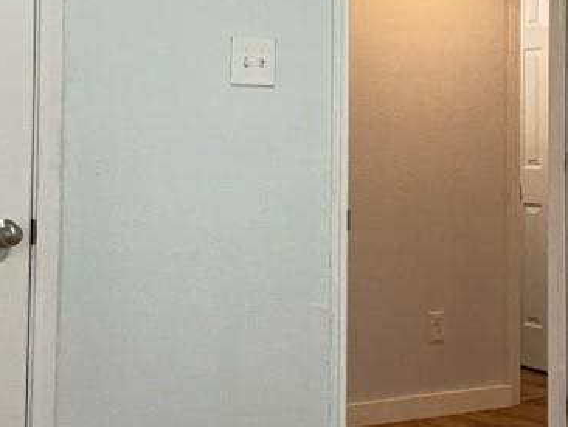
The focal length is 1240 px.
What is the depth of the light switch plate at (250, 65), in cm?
316.2
